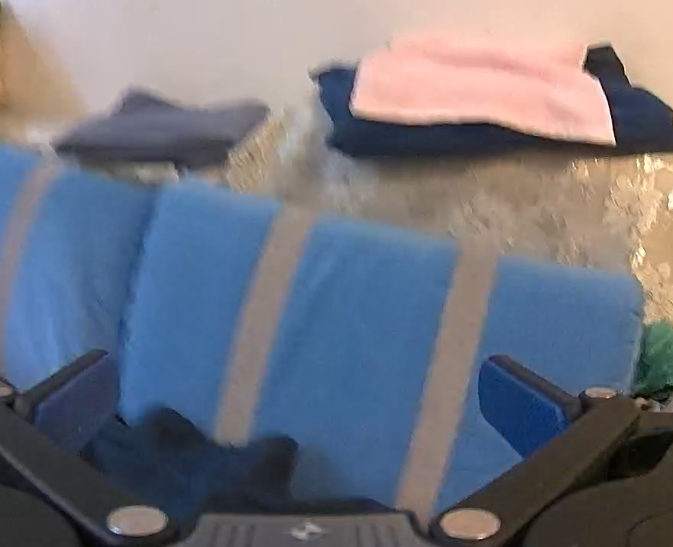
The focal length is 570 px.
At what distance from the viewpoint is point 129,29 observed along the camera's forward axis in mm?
955

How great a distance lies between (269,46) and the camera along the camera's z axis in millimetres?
885

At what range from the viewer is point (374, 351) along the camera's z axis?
58.3 centimetres

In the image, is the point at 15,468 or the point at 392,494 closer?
the point at 15,468

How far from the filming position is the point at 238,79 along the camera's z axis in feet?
3.02

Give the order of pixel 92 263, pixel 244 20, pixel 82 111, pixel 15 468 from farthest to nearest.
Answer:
pixel 82 111 → pixel 244 20 → pixel 92 263 → pixel 15 468

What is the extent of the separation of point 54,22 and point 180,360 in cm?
82.9

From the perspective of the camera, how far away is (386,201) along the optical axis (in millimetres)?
687

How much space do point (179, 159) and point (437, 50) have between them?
1.252 ft

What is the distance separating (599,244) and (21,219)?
75.0cm

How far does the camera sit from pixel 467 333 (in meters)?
0.56

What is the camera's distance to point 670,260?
60.2 centimetres

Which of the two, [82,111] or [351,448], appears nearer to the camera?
[351,448]

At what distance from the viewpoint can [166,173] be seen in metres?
0.76

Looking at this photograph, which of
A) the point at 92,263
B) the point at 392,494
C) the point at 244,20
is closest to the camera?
the point at 392,494

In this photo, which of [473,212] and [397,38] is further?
[397,38]

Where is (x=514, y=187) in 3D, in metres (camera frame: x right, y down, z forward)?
(0.209, -0.098, 0.638)

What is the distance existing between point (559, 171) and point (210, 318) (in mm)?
436

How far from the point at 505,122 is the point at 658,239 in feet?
0.79

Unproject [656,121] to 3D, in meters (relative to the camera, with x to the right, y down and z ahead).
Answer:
(0.378, -0.169, 0.573)

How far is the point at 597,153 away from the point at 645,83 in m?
0.25

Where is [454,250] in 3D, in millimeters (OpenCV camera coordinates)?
(127, -23, 600)

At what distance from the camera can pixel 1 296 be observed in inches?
27.53
